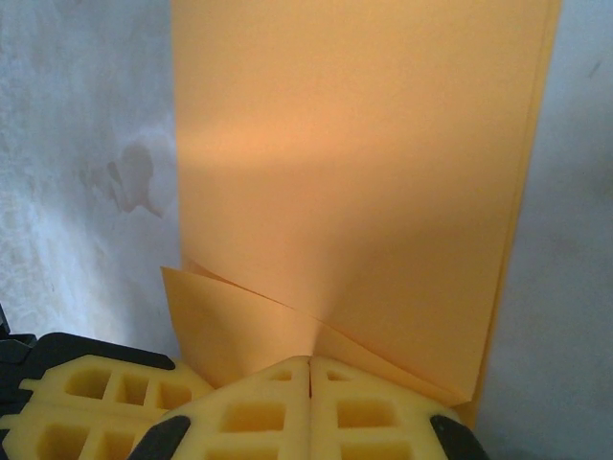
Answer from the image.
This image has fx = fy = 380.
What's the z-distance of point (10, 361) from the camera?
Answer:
4.0 inches.
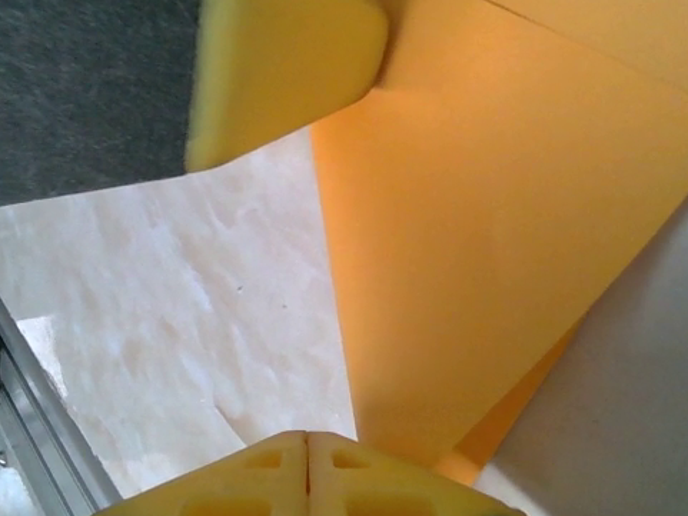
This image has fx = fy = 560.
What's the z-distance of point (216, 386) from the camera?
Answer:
6.2 inches.
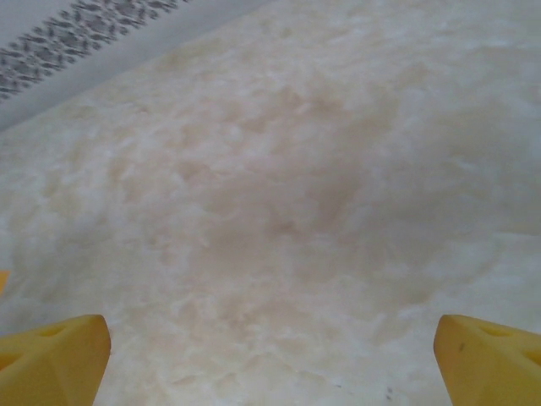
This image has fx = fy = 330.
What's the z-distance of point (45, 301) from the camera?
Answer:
15.1 inches.
